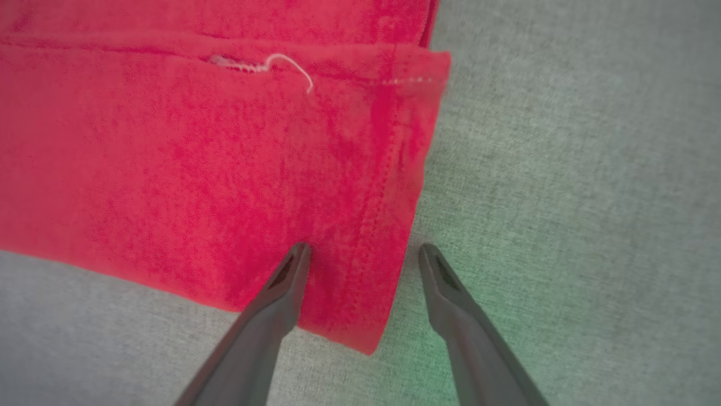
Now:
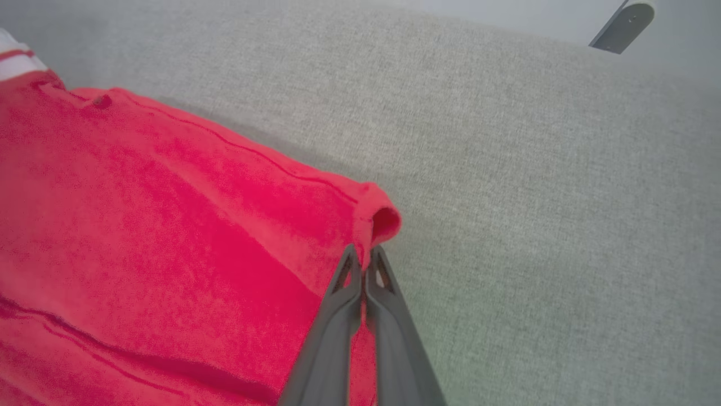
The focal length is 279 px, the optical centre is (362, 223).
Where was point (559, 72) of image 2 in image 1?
out of view
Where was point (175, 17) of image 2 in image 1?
out of view
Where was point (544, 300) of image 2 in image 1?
[625, 154]
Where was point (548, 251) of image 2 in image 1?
[637, 79]
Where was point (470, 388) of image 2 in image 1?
[509, 280]
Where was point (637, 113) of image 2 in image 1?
out of view
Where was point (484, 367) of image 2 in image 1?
[530, 252]
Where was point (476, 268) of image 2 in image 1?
[528, 109]
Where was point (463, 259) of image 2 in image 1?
[508, 95]
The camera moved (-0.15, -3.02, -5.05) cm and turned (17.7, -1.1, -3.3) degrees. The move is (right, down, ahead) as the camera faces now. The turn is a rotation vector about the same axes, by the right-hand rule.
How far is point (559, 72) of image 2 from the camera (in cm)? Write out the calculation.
In image 1: out of view, so can't triangulate
Depth ≈ 19.5 cm
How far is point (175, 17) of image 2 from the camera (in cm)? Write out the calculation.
In image 1: out of view, so can't triangulate
Depth ≈ 24.0 cm
